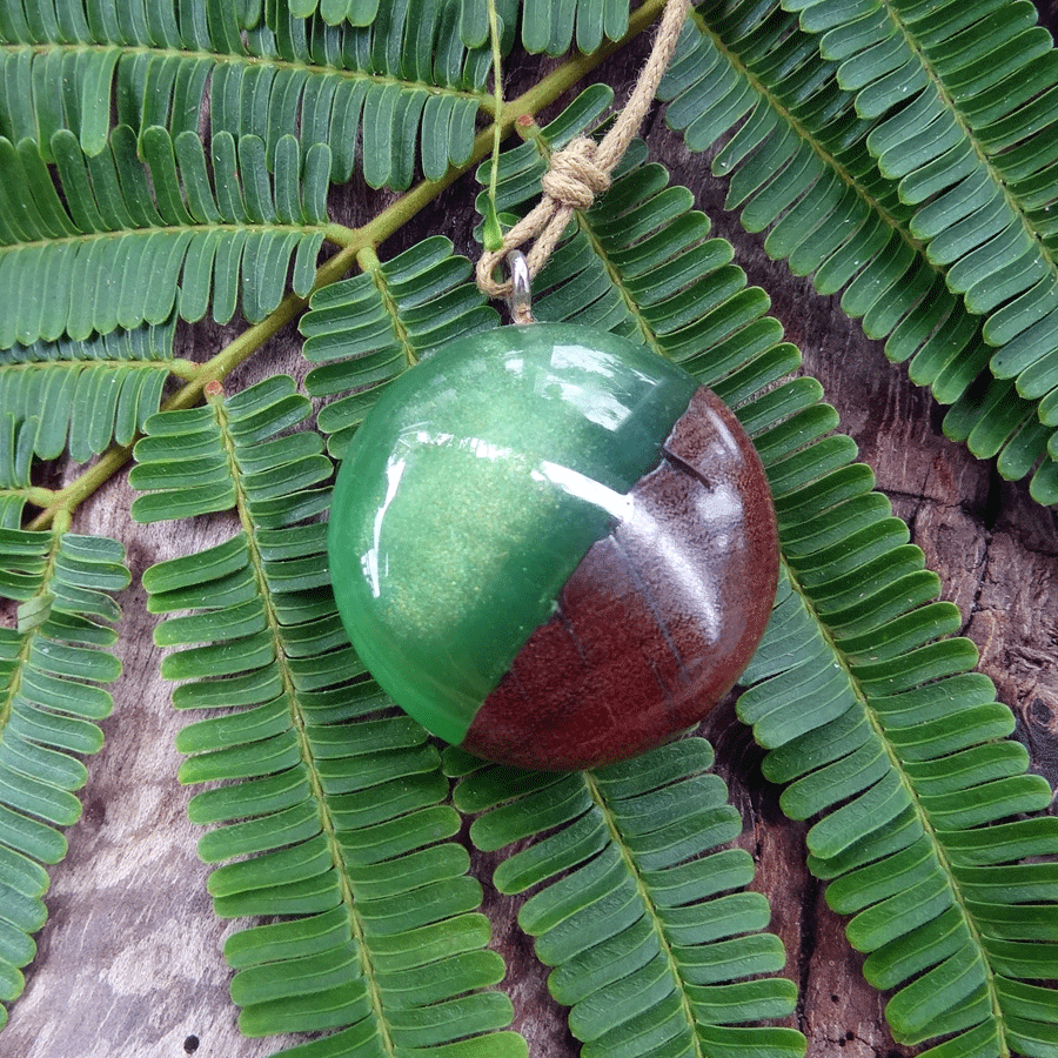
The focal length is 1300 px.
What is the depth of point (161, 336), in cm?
11.9
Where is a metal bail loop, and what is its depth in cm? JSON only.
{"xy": [520, 288], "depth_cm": 10.6}
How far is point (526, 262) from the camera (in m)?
0.11
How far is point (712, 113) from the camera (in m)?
0.11
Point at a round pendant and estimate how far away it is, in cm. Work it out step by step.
Pixel: (551, 546)
Edges: (365, 422), (742, 669)
Size in pixels = sqrt((742 - 365)^2 + (669 - 422)^2) = 451 px
True size: about 3.3 cm
Distance from the camera = focal length * true size / size in pixels = 1300 * 3.3 / 451 = 9.5 cm
